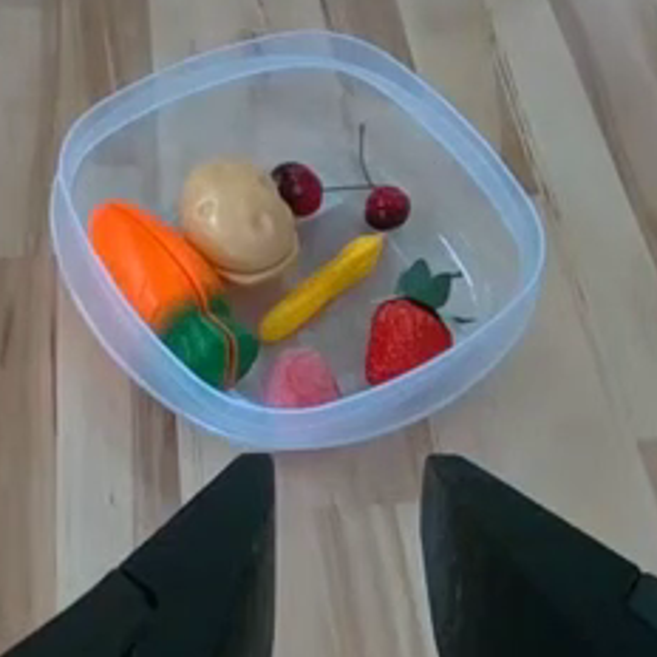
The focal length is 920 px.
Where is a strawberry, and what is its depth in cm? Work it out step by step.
Position in the image: (409, 335)
Edges: (376, 320), (449, 329)
Size in pixels = sqrt((449 - 376)^2 + (329 - 320)^2) = 74 px
Actual size: about 2.9 cm
Depth = focal length * actual size / size in pixels = 920 * 2.9 / 74 = 36.1 cm
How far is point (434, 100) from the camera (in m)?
0.457
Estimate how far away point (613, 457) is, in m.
0.367
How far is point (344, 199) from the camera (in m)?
0.419
